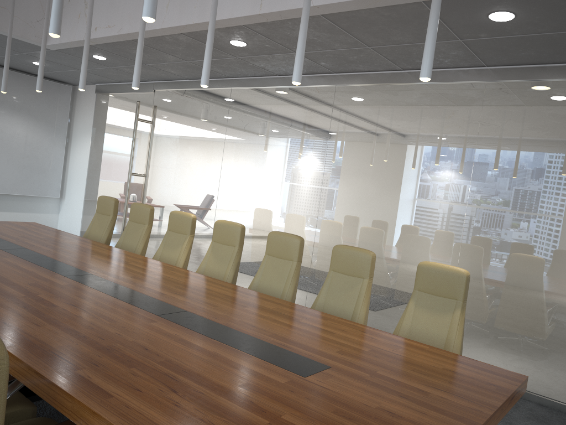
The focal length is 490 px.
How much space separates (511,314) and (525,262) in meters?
0.59

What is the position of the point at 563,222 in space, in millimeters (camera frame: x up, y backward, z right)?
(-99, -5004, 2864)

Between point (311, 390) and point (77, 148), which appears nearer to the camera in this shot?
point (311, 390)

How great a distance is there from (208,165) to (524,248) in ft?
16.4

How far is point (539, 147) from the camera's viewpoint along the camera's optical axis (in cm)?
517

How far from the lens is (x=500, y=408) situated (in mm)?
2522

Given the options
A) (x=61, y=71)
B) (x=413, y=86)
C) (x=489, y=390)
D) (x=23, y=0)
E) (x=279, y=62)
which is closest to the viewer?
(x=489, y=390)

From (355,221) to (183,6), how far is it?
3.33 meters

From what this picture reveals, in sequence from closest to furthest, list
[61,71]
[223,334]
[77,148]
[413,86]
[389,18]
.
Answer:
[223,334] → [389,18] → [413,86] → [61,71] → [77,148]

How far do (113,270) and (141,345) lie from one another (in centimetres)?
198

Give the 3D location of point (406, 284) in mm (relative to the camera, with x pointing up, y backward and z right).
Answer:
(-876, -5997, 1511)

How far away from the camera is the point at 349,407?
2250 mm

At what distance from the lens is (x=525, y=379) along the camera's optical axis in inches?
118

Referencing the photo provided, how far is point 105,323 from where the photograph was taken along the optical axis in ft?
9.72

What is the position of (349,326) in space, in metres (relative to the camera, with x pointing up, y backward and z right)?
(-0.85, -3.67, 0.50)

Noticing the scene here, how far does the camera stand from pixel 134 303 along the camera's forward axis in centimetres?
349

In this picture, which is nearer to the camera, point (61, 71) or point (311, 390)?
point (311, 390)

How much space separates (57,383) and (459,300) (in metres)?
3.01

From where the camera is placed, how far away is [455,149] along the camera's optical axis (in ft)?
18.7

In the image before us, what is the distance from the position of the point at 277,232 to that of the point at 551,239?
283 centimetres

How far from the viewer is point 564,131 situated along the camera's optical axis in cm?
503

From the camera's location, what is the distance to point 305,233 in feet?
22.8

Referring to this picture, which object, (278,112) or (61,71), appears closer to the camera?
(278,112)
